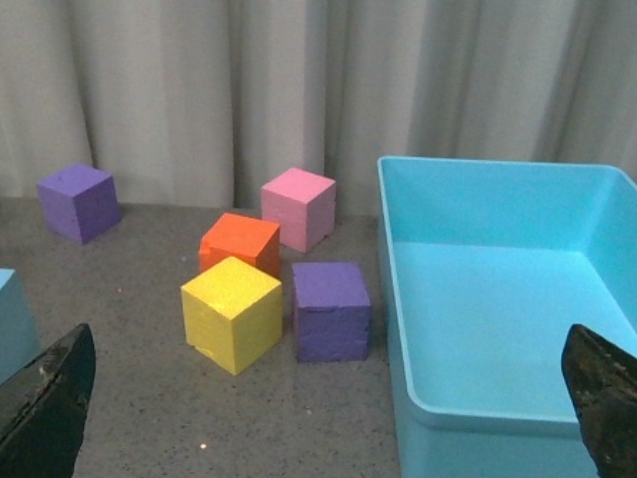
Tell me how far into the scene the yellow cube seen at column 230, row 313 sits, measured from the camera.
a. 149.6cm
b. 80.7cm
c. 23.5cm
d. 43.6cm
d

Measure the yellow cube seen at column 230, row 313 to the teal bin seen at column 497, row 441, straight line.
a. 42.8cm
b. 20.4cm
b

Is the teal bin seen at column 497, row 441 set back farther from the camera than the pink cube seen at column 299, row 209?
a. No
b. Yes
a

